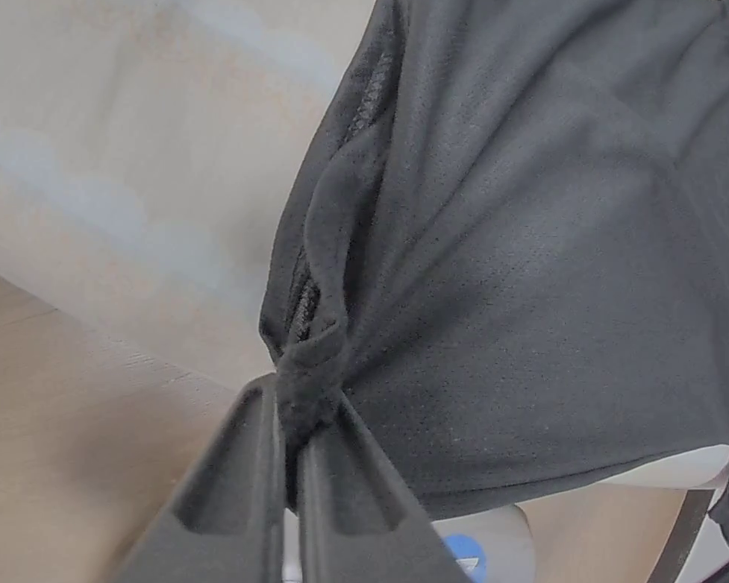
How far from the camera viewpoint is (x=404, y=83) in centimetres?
12.5

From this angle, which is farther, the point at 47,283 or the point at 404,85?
the point at 404,85

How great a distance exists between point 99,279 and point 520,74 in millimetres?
176

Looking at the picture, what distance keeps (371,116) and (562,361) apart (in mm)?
136

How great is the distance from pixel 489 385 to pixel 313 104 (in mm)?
124

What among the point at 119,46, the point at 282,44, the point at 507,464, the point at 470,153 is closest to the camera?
the point at 119,46

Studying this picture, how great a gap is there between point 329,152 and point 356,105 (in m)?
0.021

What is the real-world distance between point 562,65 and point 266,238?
0.161m

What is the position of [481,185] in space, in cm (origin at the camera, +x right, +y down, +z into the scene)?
(4.6, -3.9, 14.6)

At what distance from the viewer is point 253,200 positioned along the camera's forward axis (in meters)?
0.111

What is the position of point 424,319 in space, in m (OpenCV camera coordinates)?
(0.021, 0.010, 0.139)

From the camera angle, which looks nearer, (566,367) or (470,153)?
(470,153)

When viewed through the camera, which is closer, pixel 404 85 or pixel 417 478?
pixel 404 85

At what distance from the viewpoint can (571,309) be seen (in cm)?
17.5

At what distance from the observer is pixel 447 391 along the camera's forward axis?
0.479 ft

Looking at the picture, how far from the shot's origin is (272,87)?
0.112 m

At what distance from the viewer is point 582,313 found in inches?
7.02

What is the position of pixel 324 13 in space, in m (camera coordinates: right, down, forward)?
(-0.011, -0.101, 0.118)

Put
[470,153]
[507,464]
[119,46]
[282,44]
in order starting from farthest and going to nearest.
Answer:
[507,464] → [470,153] → [282,44] → [119,46]

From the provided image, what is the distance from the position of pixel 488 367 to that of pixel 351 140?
0.100 m

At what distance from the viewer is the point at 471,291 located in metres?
0.147

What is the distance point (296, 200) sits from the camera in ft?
0.380

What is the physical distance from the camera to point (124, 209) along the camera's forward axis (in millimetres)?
97
